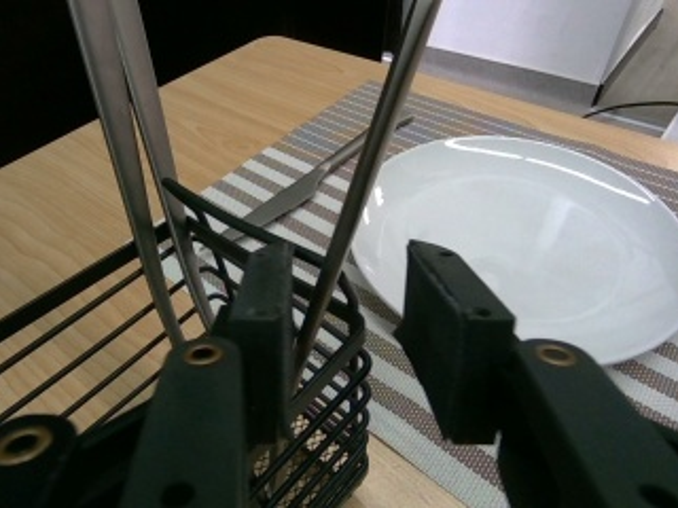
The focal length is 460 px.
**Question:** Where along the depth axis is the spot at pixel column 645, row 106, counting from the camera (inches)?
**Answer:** 62.3 inches.

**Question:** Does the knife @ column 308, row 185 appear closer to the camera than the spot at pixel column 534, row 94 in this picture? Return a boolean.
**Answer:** True

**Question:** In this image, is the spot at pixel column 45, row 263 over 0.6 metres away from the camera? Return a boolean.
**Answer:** False

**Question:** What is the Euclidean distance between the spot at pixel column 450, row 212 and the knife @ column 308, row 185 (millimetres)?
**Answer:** 106 millimetres.

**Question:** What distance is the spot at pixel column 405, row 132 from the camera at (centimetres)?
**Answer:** 40.6 centimetres.

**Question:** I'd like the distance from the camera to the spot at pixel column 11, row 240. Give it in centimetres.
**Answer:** 32.7 centimetres.

